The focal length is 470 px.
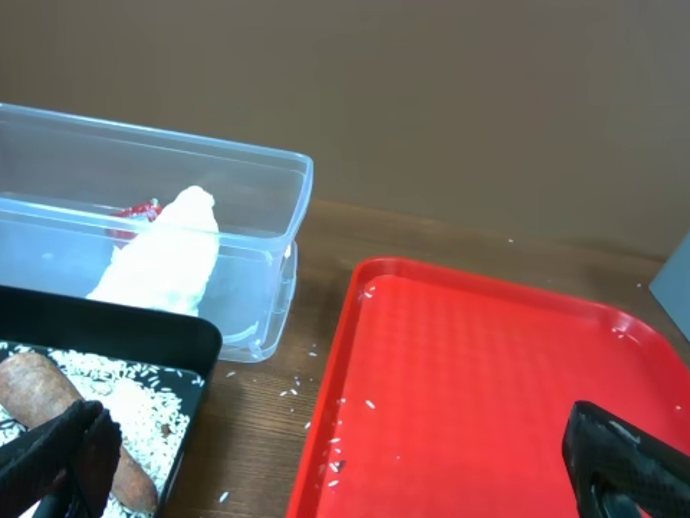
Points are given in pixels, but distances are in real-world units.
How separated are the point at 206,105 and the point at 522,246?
0.436 metres

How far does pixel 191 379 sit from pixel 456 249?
353mm

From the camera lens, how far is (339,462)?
0.921 ft

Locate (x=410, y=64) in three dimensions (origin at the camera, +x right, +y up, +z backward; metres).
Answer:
(0.075, 0.225, -0.540)

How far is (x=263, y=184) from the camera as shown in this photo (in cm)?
45.6

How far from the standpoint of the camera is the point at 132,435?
271mm

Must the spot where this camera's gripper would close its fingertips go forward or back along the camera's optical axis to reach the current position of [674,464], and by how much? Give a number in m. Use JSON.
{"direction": "back", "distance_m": 0.028}

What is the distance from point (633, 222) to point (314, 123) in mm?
438

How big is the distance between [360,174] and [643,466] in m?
0.556

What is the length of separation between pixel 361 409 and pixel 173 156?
11.61 inches

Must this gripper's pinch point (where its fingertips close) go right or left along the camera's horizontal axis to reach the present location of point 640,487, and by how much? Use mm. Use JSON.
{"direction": "right", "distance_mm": 48}

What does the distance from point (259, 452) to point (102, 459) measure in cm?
20.6

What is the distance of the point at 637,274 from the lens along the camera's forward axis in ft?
1.931

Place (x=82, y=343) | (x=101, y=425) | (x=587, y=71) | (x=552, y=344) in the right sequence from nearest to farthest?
(x=101, y=425)
(x=82, y=343)
(x=552, y=344)
(x=587, y=71)

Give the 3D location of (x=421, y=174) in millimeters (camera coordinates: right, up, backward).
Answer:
(99, 108, -603)

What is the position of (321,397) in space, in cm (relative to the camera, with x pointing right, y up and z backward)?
(-1.6, -9.1, -30.5)

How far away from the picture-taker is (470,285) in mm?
473

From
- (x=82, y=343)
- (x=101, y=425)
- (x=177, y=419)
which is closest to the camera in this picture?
(x=101, y=425)

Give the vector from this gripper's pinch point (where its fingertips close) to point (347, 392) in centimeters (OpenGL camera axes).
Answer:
(0.3, -6.0, -23.5)

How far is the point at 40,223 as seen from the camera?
281mm

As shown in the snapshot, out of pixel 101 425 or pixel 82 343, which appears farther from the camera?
pixel 82 343

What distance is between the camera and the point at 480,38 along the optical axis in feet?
1.714

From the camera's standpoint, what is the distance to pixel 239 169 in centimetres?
44.8

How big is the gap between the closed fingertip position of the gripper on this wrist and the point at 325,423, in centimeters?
21.4

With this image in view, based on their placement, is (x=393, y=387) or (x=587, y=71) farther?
(x=587, y=71)

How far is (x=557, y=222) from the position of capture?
2.044 ft
